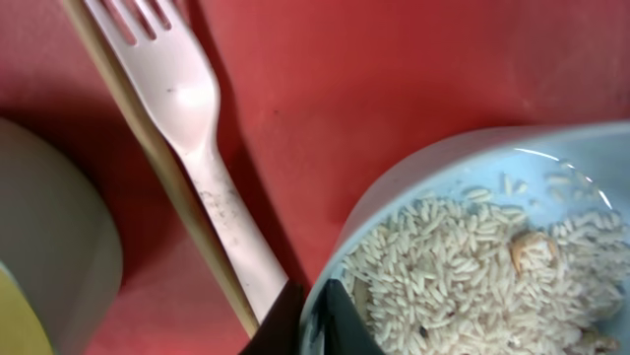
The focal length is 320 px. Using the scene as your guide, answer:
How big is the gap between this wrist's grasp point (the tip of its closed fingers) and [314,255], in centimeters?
2.7

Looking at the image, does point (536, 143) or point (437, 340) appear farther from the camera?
point (437, 340)

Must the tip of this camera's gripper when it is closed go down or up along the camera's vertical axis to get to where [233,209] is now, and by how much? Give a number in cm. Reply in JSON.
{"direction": "up", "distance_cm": 2.4}

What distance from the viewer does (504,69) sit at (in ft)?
0.292

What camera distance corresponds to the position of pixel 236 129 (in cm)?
10.5

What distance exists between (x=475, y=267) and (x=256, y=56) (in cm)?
10.0

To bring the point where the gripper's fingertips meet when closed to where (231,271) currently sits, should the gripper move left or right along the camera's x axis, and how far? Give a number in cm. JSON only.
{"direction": "left", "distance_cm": 3.1}

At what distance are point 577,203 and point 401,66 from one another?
0.072 metres

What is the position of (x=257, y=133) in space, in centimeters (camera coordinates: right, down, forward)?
(-1.8, -1.4, 10.5)

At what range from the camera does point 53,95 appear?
0.109 m

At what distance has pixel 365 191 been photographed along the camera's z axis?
10.8 centimetres

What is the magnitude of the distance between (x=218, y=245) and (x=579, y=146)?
122 millimetres

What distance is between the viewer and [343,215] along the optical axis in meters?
0.113

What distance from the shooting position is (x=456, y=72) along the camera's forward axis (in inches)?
3.57

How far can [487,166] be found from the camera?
97mm

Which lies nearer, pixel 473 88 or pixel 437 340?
pixel 473 88

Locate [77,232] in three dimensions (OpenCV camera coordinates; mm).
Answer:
(-74, 17, 100)

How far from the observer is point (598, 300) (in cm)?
11.1

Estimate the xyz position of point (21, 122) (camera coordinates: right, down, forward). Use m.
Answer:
(-0.105, -0.020, 0.114)

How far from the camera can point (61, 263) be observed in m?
0.091

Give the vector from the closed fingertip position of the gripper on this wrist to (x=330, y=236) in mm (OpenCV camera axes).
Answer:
(7, -13, 22)

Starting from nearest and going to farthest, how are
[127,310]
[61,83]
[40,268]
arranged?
1. [40,268]
2. [61,83]
3. [127,310]

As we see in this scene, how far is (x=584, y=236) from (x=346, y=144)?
0.085 metres

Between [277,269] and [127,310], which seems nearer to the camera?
[277,269]

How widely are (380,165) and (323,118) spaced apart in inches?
0.94

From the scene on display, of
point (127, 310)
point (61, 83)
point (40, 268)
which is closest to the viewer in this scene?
point (40, 268)
